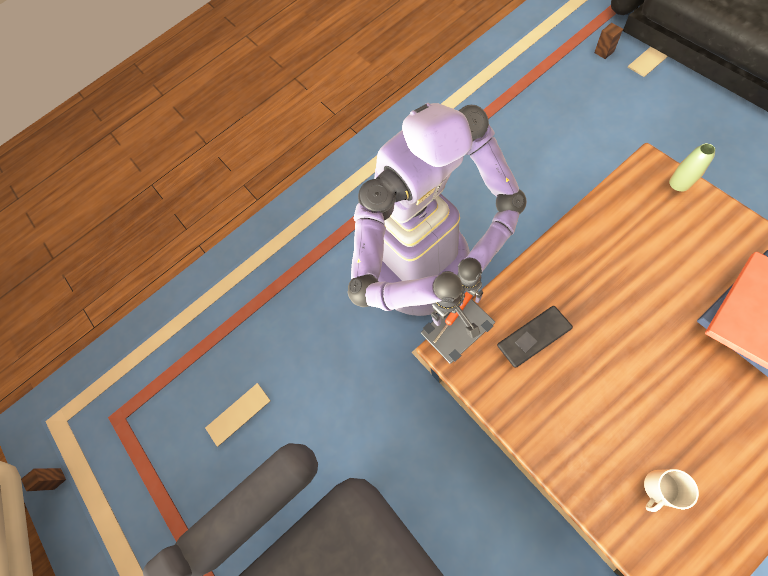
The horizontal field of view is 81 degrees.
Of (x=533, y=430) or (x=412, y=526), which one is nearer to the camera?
(x=533, y=430)

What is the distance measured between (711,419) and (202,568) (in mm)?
1477

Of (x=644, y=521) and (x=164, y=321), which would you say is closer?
(x=644, y=521)

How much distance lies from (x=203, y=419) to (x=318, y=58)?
2070mm

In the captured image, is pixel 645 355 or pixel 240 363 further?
pixel 240 363

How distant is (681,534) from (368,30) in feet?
9.076

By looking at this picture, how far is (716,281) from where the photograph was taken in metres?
1.393

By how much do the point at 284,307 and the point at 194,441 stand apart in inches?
26.56

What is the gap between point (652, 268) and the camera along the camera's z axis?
4.710ft

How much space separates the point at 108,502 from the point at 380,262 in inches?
64.78

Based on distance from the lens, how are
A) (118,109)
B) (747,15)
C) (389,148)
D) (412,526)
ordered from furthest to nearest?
(118,109) → (747,15) → (412,526) → (389,148)

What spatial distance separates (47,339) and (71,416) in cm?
44.7

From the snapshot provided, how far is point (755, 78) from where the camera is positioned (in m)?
2.046

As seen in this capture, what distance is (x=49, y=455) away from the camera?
1972 millimetres

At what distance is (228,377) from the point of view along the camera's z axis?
6.506ft

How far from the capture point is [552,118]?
2.241 m

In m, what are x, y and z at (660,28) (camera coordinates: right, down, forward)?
(1.362, -1.278, 2.223)

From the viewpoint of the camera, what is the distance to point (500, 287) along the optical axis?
1.483 metres

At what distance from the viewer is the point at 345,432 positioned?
182.8 cm

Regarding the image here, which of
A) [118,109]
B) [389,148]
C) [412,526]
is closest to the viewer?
[389,148]

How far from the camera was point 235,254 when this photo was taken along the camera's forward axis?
2.214 m

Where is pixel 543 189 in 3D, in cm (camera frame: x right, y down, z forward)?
(74.4, -45.9, 210.4)

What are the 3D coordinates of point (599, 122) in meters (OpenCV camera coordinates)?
(1.048, -0.805, 2.195)
